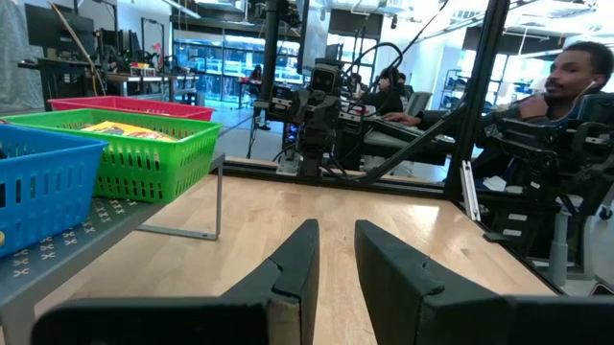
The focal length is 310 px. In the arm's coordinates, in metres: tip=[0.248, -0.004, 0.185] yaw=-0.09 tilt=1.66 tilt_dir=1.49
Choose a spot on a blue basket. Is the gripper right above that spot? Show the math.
Blue basket: at (50, 163)
Where the gripper would land: below the image
Gap right in the image ~ -0.159 m
Gap up in the image ~ 0.070 m
Image right, in the arm's axes = (cos(yaw), sin(yaw)) = (cos(-0.09), sin(-0.09)) = (0.996, -0.090)
Image up, in the arm's axes = (-sin(yaw), cos(yaw)) = (0.090, 0.996)
Move = gap right * image right + gap up * image up = -0.159 * (0.996, -0.090) + 0.070 * (0.090, 0.996) = (-0.152, 0.084) m
New position = tip + move = (0.248, -0.004) + (-0.152, 0.084) = (0.096, 0.080) m
Distance to move = sqrt((-0.152)**2 + 0.084**2) = 0.174 m
Lined up (within 0.02 m)? 0.174 >= 0.02, so no
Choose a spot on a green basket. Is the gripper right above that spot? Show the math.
Green basket: at (150, 169)
Where the gripper would land: below the image
Gap right in the image ~ -0.138 m
Gap up in the image ~ 0.141 m
Image right, in the arm's axes = (cos(yaw), sin(yaw)) = (cos(-0.09), sin(-0.09)) = (0.996, -0.090)
Image up, in the arm's axes = (-sin(yaw), cos(yaw)) = (0.090, 0.996)
Move = gap right * image right + gap up * image up = -0.138 * (0.996, -0.090) + 0.141 * (0.090, 0.996) = (-0.125, 0.153) m
New position = tip + move = (0.248, -0.004) + (-0.125, 0.153) = (0.123, 0.149) m
Distance to move = sqrt((-0.125)**2 + 0.153**2) = 0.198 m
Lined up (within 0.02 m)? 0.198 >= 0.02, so no
